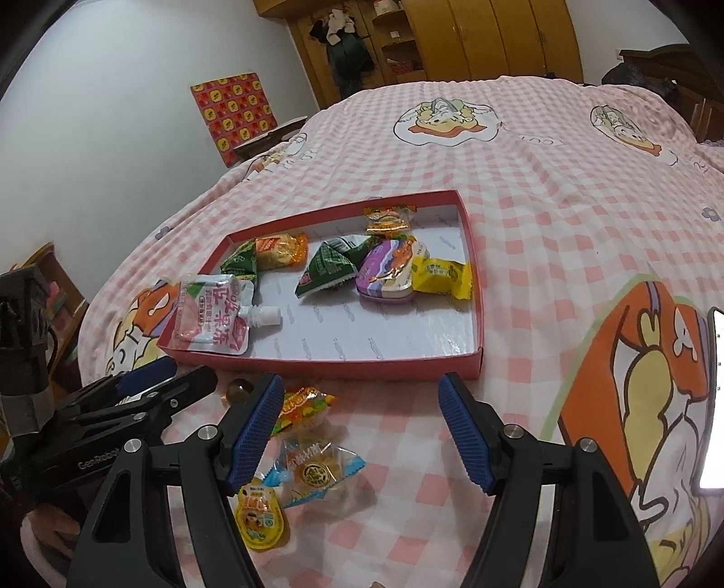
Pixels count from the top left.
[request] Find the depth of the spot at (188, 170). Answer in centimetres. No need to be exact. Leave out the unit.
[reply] 151
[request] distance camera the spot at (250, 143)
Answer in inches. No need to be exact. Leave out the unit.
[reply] 70
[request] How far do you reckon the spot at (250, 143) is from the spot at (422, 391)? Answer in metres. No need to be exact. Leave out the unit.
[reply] 2.28
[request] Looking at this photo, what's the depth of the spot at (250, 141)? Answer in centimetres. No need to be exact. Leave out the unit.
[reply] 180
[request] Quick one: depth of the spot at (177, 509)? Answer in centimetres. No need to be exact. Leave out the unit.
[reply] 13
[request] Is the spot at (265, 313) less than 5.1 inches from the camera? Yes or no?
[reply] no
